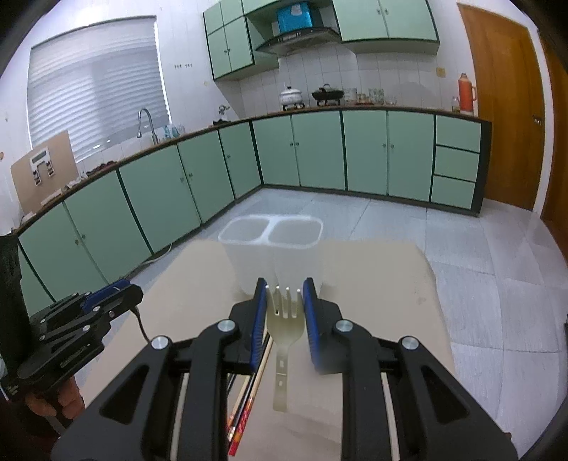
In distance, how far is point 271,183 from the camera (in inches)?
88.41

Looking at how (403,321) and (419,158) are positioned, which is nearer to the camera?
(403,321)

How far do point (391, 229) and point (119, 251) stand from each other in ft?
6.083

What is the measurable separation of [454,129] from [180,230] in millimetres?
2162

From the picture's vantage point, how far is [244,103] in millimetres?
2438

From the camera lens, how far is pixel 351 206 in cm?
168.4

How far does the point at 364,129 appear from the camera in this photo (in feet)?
4.735

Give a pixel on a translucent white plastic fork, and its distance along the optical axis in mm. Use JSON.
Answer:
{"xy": [285, 319], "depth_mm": 116}

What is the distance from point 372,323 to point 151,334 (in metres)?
0.376

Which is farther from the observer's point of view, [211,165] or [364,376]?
[211,165]

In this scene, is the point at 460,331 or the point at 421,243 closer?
the point at 460,331

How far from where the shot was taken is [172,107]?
5.602ft

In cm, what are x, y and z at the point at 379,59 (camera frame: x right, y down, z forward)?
(87.0, -160.2, 139.3)

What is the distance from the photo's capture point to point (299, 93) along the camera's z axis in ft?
5.890

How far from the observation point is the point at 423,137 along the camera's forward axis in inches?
47.90

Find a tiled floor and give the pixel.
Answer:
(479,255)

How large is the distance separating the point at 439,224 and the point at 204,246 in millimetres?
1504

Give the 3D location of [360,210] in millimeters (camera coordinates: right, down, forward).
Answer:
(572, -166, 1601)

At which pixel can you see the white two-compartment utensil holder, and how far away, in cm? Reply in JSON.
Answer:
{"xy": [273, 255], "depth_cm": 29.8}

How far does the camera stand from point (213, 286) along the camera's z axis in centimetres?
40.7
